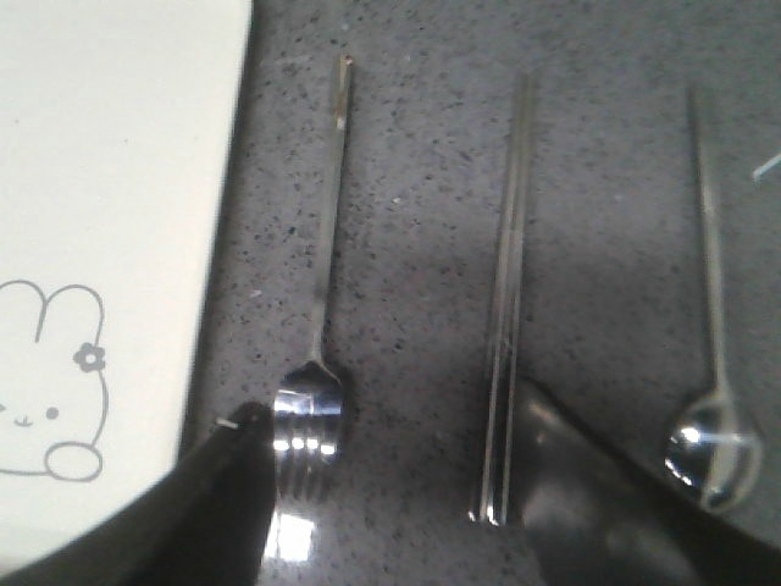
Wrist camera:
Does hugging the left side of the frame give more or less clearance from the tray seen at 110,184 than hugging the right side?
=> less
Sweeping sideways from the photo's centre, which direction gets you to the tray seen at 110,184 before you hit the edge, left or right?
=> left
